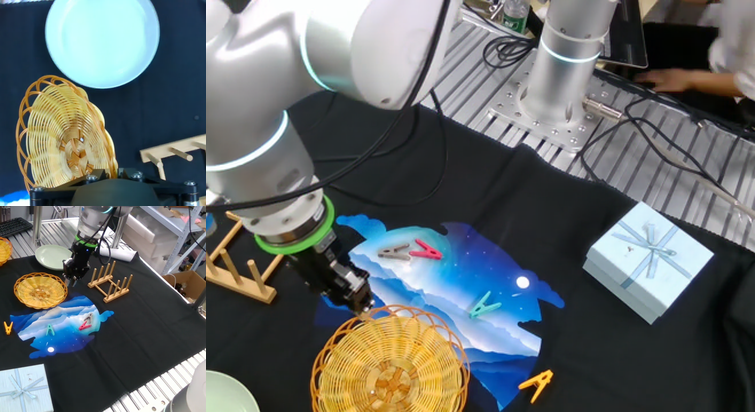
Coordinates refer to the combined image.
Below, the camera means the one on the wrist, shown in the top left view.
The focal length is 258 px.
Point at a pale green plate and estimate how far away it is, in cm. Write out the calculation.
Pixel: (102, 40)
Endpoints: (46, 44), (158, 44)
Size in the image = 158 - 46 = 112 px
Real size ~ 19.7 cm
Distance from the camera = focal length * real size / size in the image = 258 * 19.7 / 112 = 45.4 cm
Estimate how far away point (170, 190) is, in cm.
13.7
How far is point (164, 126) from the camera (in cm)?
48.9
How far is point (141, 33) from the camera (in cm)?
47.8
